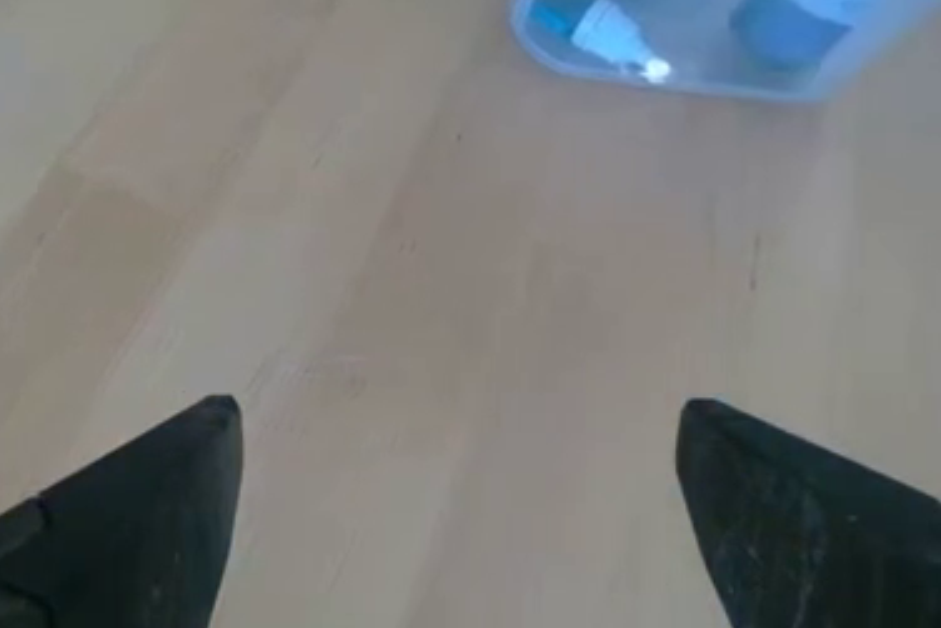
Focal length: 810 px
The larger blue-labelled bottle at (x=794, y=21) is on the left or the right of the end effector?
right
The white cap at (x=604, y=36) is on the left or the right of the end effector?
right
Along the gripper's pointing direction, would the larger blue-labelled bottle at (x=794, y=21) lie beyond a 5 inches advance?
yes
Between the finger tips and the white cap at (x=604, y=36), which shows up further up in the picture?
the white cap at (x=604, y=36)
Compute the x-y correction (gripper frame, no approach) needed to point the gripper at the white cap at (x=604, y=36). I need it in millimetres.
62 millimetres to the right / 51 millimetres up
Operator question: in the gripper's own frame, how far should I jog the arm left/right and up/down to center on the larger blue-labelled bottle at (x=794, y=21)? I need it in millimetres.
118 millimetres to the right / 56 millimetres up
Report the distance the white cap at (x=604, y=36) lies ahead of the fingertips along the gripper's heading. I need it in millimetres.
around 188 millimetres
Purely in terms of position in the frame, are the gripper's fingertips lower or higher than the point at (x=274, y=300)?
lower
